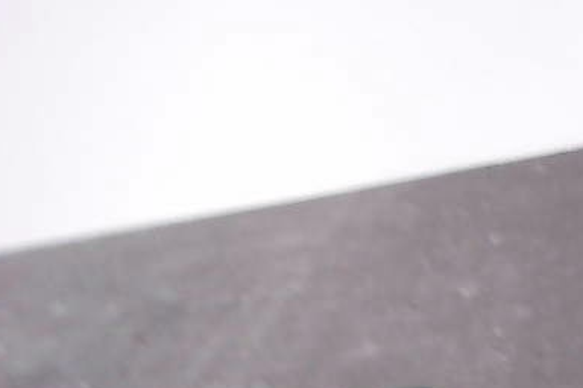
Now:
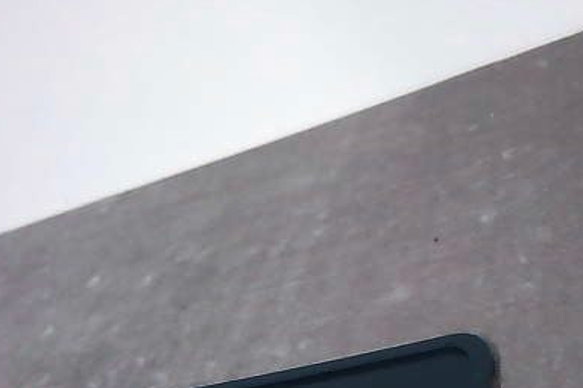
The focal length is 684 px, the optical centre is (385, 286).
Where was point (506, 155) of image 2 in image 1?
[494, 240]
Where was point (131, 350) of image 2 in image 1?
[78, 376]
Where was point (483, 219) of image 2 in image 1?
[464, 293]
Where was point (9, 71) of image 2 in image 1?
[24, 98]
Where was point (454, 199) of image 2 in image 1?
[438, 273]
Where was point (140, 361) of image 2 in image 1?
[84, 387]
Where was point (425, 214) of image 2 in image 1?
[407, 283]
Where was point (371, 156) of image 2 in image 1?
[362, 228]
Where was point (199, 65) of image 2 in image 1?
[210, 121]
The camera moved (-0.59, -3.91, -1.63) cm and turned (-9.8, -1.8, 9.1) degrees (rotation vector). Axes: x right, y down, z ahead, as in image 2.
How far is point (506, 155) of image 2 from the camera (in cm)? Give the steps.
Same point in image 1: (494, 240)
Lens distortion: small
With the camera's turn undone = (494, 240) rotated by (9.8, 1.8, -9.1) degrees = (501, 101)
Disparity in y = 101 − 155 = -54 px
Pixels from centre = 101 − 286 = -185 px
Depth = (focal length × move down − pixels from centre × move ahead) ÷ disparity = (684 × (-3.91) − (-185) × (-1.63)) ÷ (-54) = (-2674.44 − 301.55) ÷ (-54) = -2975.99 ÷ (-54) = 55.1 cm
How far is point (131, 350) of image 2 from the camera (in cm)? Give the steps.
Same point in image 1: (78, 376)
Lens distortion: small
With the camera's turn undone = (78, 376) rotated by (9.8, 1.8, -9.1) degrees = (116, 303)
Disparity in y = 303 − 350 = -47 px
Pixels from centre = 303 − 286 = 17 px
Depth = (focal length × move down − pixels from centre × move ahead) ÷ disparity = (684 × (-3.91) − 17 × (-1.63)) ÷ (-47) = (-2674.44 − (-27.71)) ÷ (-47) = -2646.73 ÷ (-47) = 56.3 cm
